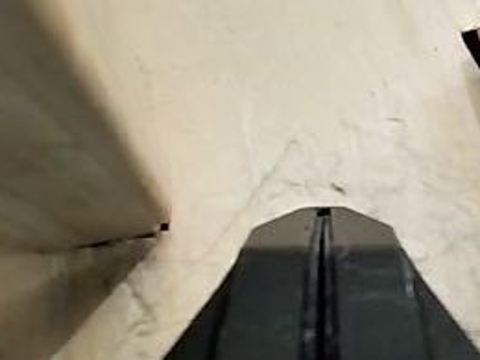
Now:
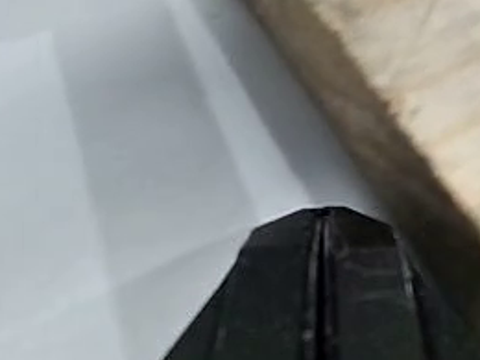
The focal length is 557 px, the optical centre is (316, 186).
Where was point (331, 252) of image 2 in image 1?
on the gripper
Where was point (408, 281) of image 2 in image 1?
on the gripper
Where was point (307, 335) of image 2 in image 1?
on the gripper
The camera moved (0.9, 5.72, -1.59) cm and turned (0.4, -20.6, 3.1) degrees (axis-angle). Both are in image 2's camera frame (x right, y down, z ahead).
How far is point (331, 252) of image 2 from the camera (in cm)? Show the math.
In image 1: it moves with the camera, so can't triangulate
Depth ≈ 7.2 cm
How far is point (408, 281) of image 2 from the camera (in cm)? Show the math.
In image 1: it moves with the camera, so can't triangulate
Depth ≈ 6.7 cm
